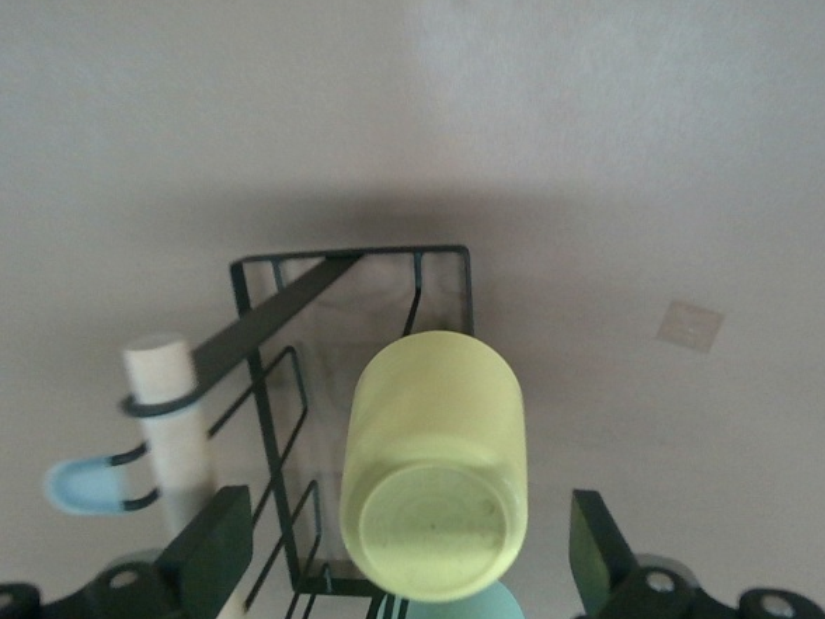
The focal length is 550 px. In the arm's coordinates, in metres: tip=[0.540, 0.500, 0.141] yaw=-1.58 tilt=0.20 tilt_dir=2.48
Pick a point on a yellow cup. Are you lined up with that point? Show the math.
Yellow cup: at (437, 456)
Spot straight below the gripper: (416, 501)
Offset right in the picture ≈ 0.008 m
Offset up in the picture ≈ 0.019 m
Picture right, in the arm's axes = (cos(yaw), sin(yaw)) = (cos(-1.58), sin(-1.58)) = (-0.009, -1.000)
Picture up, in the arm's axes = (-sin(yaw), cos(yaw)) = (1.000, -0.009)
Move = offset right × picture right + offset up × picture up = 0.008 × (-0.009, -1.000) + 0.019 × (1.000, -0.009) = (0.019, -0.008) m
Target = tip + move = (0.540, 0.500) + (0.019, -0.008) = (0.559, 0.492) m
Distance to move = √(0.019² + (-0.008)²) = 0.021 m
Lined up (within 0.02 m)? 0.021 ≥ 0.02, so no
